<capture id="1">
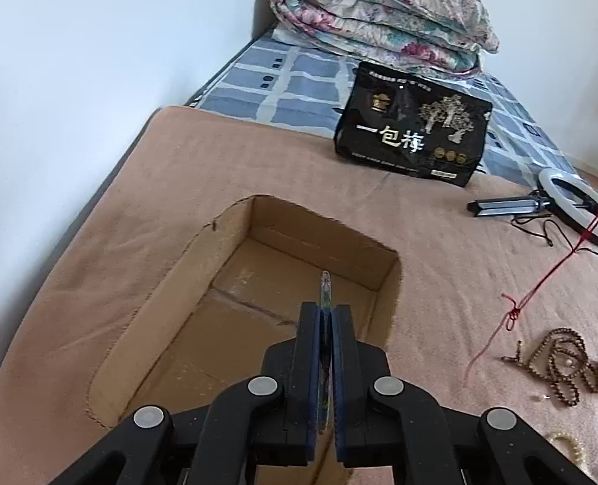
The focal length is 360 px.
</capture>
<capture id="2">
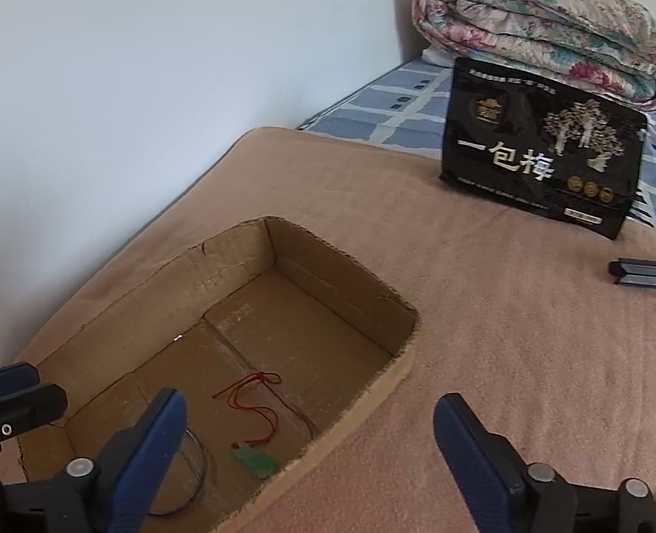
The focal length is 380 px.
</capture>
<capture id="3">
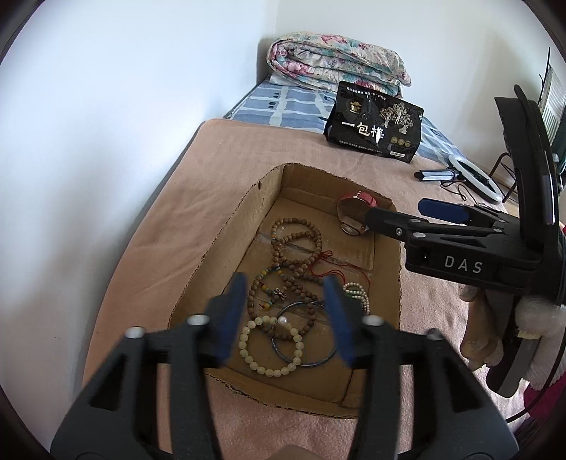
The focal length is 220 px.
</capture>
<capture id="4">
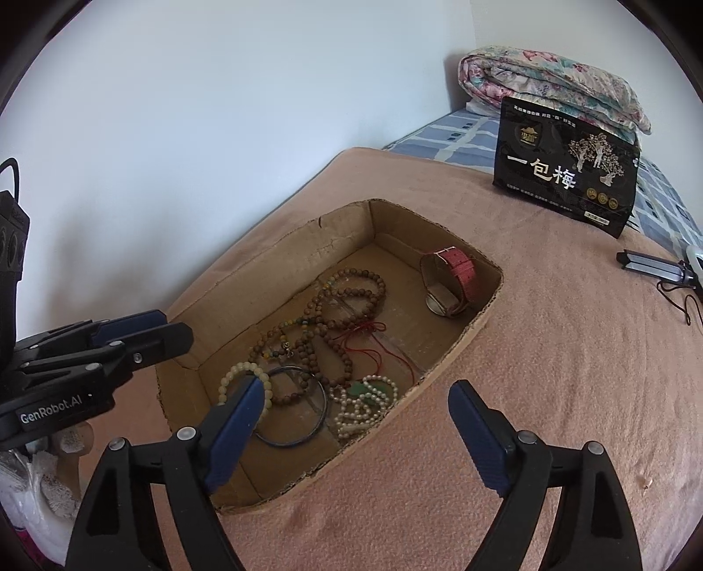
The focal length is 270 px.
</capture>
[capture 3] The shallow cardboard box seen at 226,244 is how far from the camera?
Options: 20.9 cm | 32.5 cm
20.9 cm
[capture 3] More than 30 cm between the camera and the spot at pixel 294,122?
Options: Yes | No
Yes
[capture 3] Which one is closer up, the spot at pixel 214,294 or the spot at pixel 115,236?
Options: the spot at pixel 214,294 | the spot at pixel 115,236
the spot at pixel 214,294
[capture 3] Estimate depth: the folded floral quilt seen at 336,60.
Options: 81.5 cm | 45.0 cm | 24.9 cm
81.5 cm
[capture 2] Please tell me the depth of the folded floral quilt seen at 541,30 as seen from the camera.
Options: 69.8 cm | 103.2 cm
69.8 cm
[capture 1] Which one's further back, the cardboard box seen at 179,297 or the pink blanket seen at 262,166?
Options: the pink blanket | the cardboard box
the pink blanket
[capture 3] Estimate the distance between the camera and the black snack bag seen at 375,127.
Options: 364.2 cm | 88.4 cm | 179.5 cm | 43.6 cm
43.6 cm
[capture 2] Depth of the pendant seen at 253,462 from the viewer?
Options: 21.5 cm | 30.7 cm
21.5 cm
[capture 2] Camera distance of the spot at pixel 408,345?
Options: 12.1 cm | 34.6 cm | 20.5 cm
20.5 cm
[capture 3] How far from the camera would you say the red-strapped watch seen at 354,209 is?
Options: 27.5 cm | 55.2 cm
27.5 cm
